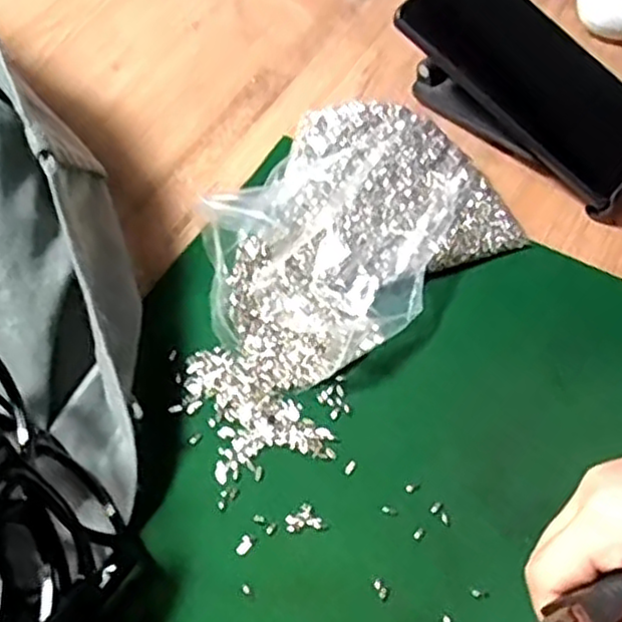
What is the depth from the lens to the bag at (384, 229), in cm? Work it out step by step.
Edge pixels: (215, 336), (469, 159)
Physical size parallel to the image plane ≈ 17.1 cm
Size in the image = √((469 - 215)² + (336 - 159)²) = 310 px
Focal length ≈ 740 px
Distance = focal length · physical size / size in the image = 740 · 17.1 / 310 = 40.8 cm
